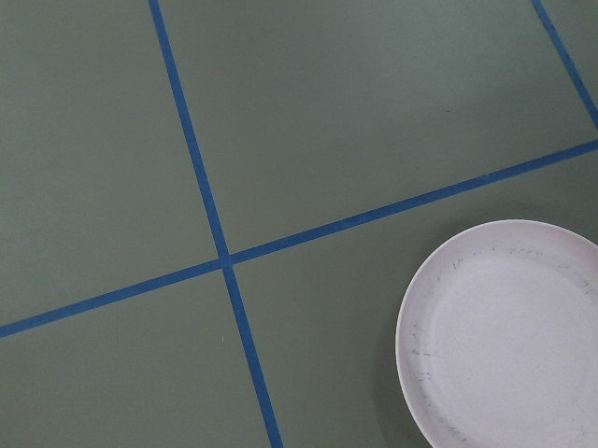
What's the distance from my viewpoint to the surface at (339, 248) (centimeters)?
41.3 cm
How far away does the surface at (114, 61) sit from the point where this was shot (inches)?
18.1 in
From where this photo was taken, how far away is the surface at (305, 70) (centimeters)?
45.6 cm
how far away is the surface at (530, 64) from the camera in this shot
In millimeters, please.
457 mm
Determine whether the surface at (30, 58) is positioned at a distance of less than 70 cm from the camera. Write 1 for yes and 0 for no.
1
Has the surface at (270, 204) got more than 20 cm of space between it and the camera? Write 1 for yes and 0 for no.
1
